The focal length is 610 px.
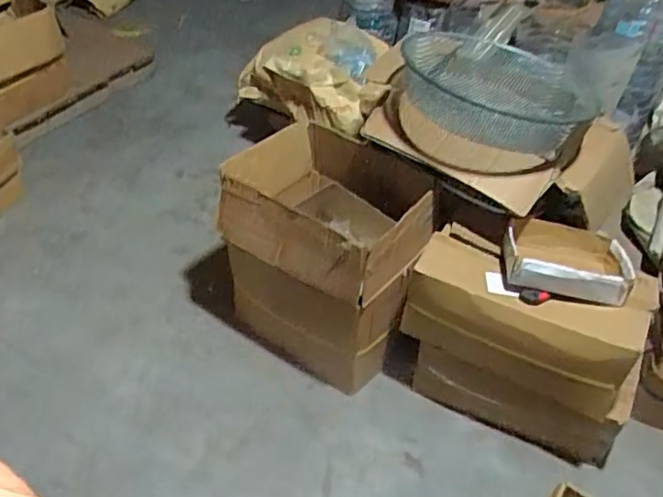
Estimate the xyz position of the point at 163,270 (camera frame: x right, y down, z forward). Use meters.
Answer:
(-0.498, 0.067, 1.786)

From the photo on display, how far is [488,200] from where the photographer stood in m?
1.228

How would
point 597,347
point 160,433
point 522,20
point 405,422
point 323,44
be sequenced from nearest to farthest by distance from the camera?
point 597,347
point 160,433
point 405,422
point 522,20
point 323,44

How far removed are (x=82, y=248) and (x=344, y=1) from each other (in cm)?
132.0

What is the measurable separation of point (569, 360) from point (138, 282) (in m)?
1.020

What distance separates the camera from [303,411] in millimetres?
1383

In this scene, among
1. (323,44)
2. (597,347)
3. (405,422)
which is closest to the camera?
(597,347)

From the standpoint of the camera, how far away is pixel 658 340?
4.214 feet

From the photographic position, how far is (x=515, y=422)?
131.5cm

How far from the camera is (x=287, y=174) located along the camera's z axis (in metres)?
1.415

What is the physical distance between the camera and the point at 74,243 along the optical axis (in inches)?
61.30

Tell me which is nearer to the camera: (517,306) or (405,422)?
(517,306)

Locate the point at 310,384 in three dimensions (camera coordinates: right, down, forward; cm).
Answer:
(-5.2, 33.1, 147.0)

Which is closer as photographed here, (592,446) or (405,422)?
(592,446)

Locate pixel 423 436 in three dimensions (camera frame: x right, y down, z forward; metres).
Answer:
(0.205, 0.422, 1.360)

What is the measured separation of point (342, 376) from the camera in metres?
1.467

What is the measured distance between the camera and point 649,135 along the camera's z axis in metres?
1.683

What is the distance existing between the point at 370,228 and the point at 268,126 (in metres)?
0.863

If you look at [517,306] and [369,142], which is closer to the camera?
[517,306]

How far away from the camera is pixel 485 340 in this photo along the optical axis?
3.961 feet

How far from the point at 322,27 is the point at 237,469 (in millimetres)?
1328

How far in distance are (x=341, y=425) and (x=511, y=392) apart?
0.377 m

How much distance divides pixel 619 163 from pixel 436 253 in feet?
1.419
